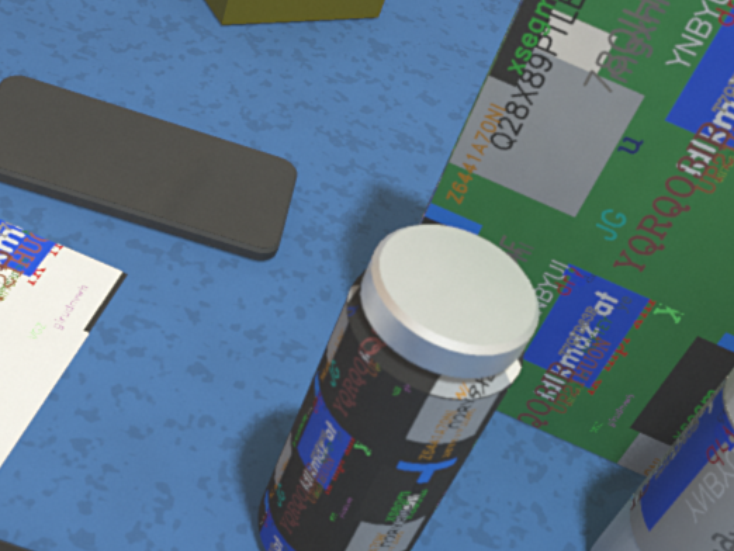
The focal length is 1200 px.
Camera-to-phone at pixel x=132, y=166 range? 57.7 cm
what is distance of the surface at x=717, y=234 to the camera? 45.8 cm
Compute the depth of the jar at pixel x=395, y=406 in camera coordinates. 37.2 cm
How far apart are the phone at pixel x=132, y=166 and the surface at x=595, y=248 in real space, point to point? 23.1 cm
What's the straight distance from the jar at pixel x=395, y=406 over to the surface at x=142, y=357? 17.0 cm
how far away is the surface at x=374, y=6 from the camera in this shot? 74.6 cm
